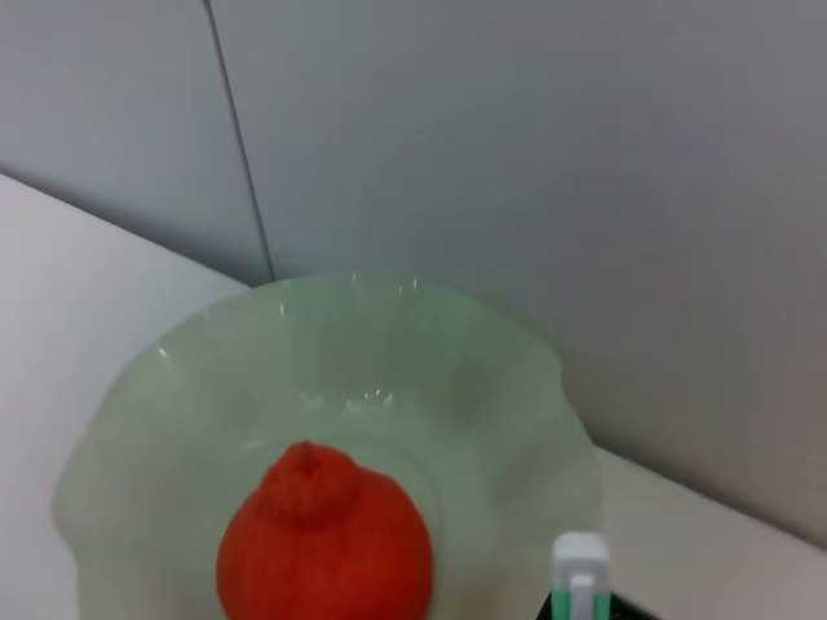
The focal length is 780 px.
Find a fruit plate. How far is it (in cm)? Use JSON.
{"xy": [403, 373], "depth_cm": 39.5}
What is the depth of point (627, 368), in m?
0.369
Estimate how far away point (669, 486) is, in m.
0.366
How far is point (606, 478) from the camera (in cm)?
37.0
